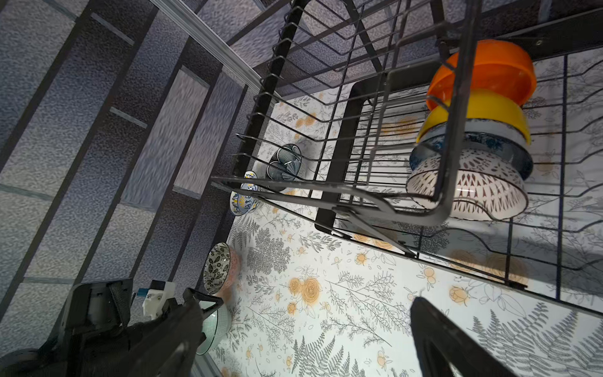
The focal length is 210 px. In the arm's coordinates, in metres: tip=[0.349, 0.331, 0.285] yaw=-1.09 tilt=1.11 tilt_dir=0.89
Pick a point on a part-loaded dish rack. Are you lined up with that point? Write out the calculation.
Part-loaded dish rack: at (461, 97)
Going straight down, the gripper lands at: (433, 313)
Offset right in the image ≈ 0.083 m
Offset up in the image ≈ 0.085 m
Image right, in the arm's axes = (cos(yaw), sin(yaw)) = (cos(-1.09), sin(-1.09)) = (0.462, -0.887)
Image up, in the arm's axes = (-sin(yaw), cos(yaw)) = (0.887, 0.462)
Move = offset right · image right + offset up · image up = 0.083 · (0.462, -0.887) + 0.085 · (0.887, 0.462) = (0.114, -0.034) m
Target = tip + move = (0.349, 0.331) + (0.114, -0.034) = (0.463, 0.297) m
Distance to move = √(0.114² + (-0.034)²) = 0.119 m
Lined up (within 0.02 m)? 0.119 ≥ 0.02, so no
